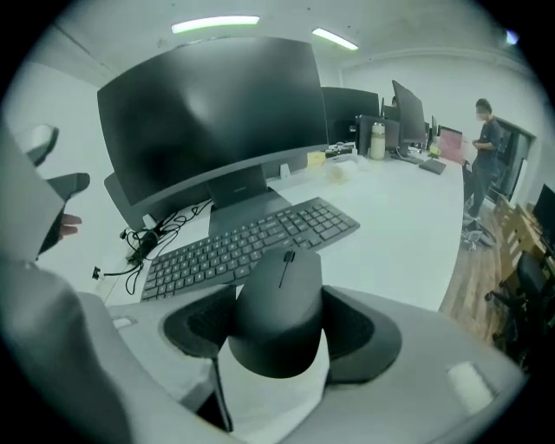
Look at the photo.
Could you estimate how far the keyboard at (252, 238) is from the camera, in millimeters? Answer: 230 mm
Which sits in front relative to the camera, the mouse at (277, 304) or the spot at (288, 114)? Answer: the mouse at (277, 304)
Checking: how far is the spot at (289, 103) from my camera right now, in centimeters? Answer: 24.6 cm
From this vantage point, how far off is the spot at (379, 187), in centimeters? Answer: 34.3 cm
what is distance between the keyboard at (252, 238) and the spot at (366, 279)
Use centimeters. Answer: 18.8 cm
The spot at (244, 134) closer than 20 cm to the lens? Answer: no
